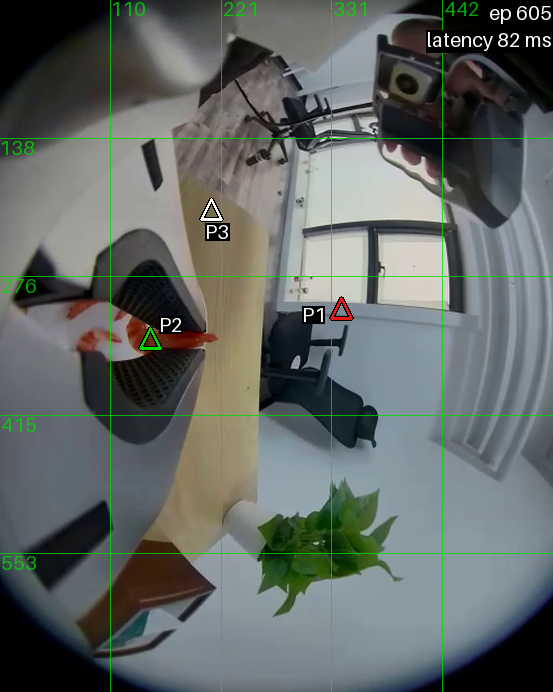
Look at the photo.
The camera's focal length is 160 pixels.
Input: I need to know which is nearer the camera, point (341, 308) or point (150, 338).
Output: point (150, 338)
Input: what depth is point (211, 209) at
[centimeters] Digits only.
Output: 15.6
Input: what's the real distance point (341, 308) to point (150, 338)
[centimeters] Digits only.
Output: 146.3
